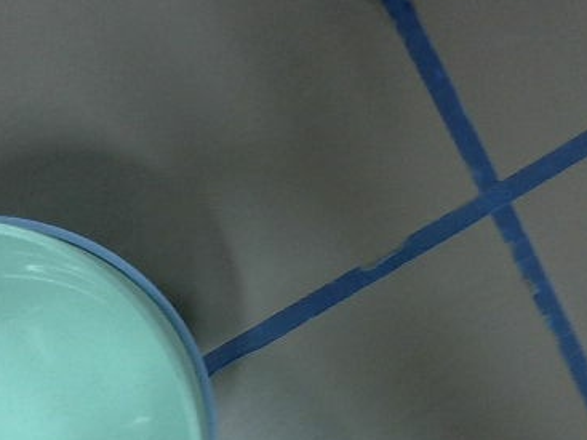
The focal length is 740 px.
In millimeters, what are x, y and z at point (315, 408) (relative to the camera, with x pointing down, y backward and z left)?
(84, -324, -10)

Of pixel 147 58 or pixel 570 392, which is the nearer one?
pixel 147 58

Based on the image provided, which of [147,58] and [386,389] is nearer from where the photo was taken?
[147,58]

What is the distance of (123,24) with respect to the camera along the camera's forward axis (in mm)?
303

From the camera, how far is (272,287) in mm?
317

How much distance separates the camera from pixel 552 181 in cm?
32.4

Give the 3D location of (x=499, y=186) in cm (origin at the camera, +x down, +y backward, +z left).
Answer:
(-1.4, -32.2, -8.8)

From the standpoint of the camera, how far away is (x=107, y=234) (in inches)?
12.21

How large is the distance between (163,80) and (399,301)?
13.6 centimetres

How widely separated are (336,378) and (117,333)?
97 mm

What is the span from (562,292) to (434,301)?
5.7 cm

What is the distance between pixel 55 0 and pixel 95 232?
0.093 meters

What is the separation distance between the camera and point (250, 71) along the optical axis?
1.012 feet

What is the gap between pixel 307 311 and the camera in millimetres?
319

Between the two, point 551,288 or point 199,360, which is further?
point 551,288

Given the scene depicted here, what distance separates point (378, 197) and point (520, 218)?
0.063 metres

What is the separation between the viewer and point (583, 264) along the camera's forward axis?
32.8 cm

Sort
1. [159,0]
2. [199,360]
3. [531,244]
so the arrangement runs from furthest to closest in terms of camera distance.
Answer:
[531,244] > [159,0] > [199,360]

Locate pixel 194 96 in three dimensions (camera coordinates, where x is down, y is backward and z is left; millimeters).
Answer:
(-50, -307, 41)

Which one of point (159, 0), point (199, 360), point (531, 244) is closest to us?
point (199, 360)

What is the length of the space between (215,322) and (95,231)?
6.3 cm

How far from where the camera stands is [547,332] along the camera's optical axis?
33.0cm

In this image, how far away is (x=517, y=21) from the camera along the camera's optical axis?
1.036 feet
